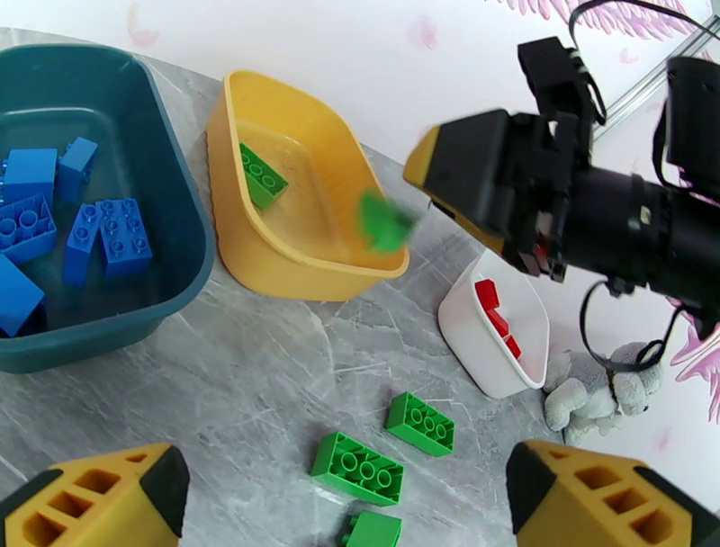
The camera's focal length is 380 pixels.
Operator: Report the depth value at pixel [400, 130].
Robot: The depth is 57.7 centimeters.
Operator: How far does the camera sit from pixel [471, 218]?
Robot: I'd estimate 16.4 centimeters.
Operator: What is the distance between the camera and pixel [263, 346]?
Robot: The camera is 25.9 centimeters from pixel [263, 346].
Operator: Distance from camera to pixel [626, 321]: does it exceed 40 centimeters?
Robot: yes
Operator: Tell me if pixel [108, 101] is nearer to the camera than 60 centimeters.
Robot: yes
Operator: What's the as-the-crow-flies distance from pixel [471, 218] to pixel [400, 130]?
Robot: My estimate is 46.7 centimeters.
